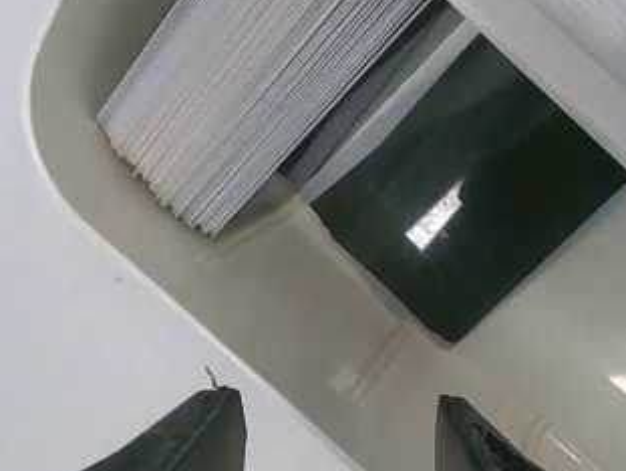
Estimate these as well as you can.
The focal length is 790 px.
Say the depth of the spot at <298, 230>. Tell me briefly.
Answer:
The camera is separated from the spot at <298, 230> by 25.6 cm.
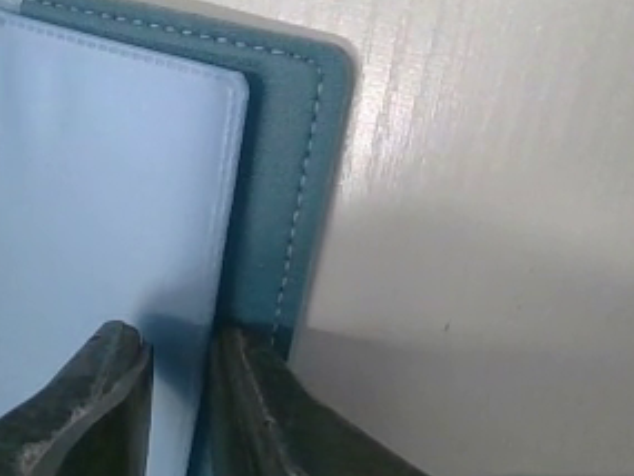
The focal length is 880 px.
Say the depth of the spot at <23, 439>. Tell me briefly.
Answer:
The camera is separated from the spot at <23, 439> by 8.8 cm.
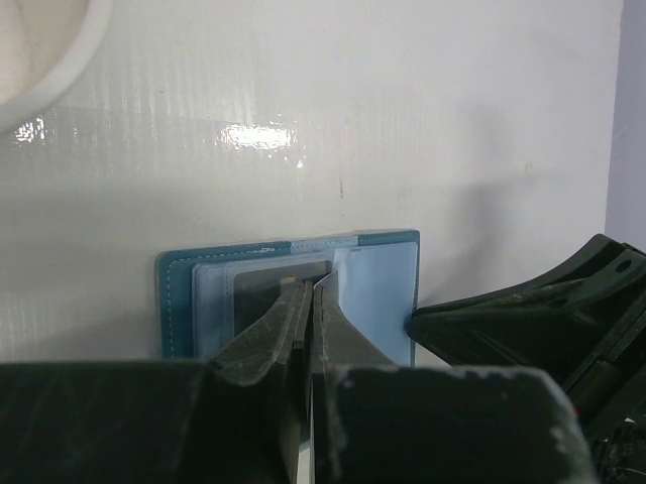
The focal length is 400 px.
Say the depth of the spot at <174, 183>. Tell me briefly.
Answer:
The camera is separated from the spot at <174, 183> by 14.3 cm.
